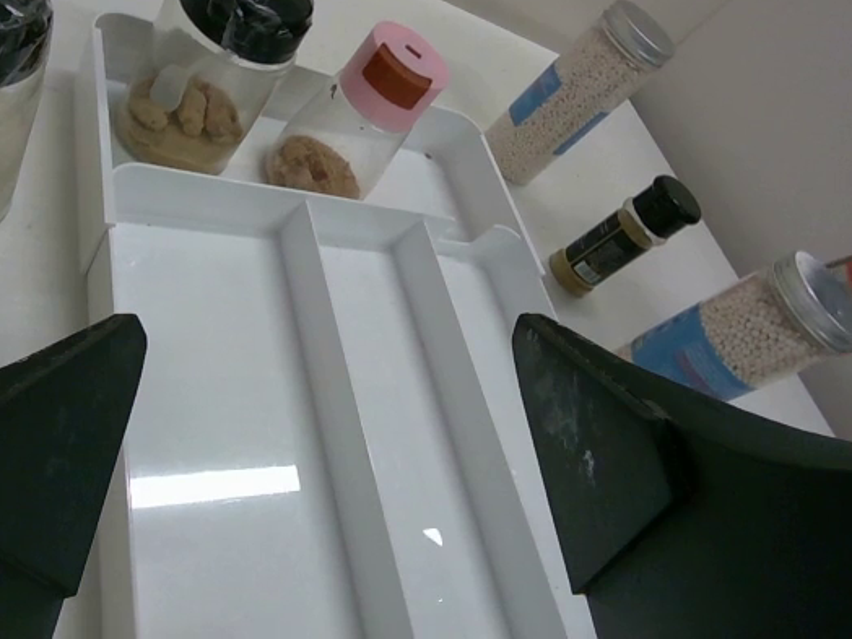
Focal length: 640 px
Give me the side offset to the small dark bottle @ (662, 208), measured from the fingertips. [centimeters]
21.7 centimeters right
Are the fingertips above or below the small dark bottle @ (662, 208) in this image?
below
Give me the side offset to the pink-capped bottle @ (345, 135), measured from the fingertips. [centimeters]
0.5 centimeters right
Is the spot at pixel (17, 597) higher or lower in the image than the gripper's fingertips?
lower
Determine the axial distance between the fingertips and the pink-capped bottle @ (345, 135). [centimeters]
18.0 centimeters
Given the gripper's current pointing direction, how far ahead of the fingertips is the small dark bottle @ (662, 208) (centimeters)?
21.1 centimeters
